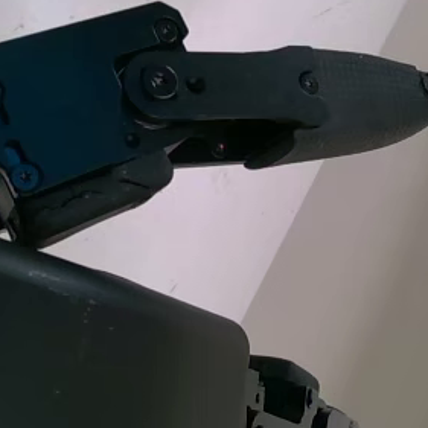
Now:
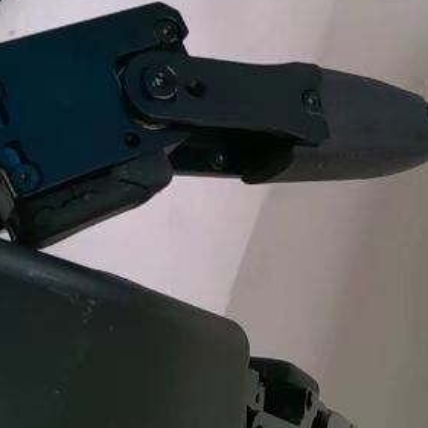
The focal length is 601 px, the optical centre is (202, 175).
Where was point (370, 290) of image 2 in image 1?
[418, 280]
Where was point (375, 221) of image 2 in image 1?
out of view
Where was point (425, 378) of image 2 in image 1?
out of view
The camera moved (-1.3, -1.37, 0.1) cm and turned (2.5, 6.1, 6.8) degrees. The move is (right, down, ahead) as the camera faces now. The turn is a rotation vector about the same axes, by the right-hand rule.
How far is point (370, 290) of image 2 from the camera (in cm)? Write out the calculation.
In image 1: (418, 280)
Lens distortion: small
Without the rotation = (418, 280) rotated by (-2.5, -6.1, -6.8) degrees = (362, 281)
Shift in y = 281 - 290 = -9 px, too small to triangulate
Estimated depth ≈ 102.4 cm
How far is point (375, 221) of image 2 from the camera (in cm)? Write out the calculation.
In image 1: out of view, so can't triangulate
Estimated depth ≈ 108.4 cm
